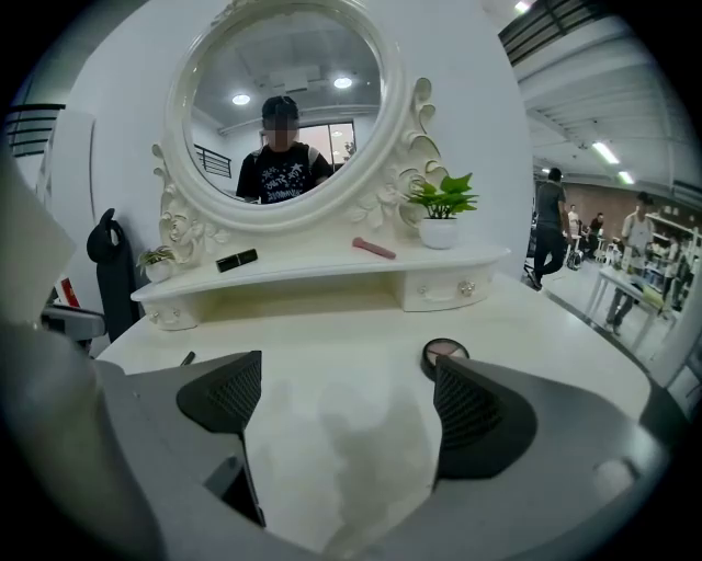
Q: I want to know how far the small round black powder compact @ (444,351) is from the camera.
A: Around 14.8 cm.
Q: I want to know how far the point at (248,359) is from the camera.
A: Around 7.0 cm.
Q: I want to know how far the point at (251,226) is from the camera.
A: Around 27.6 cm.
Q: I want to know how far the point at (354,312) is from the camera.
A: Around 26.1 cm.
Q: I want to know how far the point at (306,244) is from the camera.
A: Around 30.7 cm.
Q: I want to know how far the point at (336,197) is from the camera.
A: Around 26.6 cm.
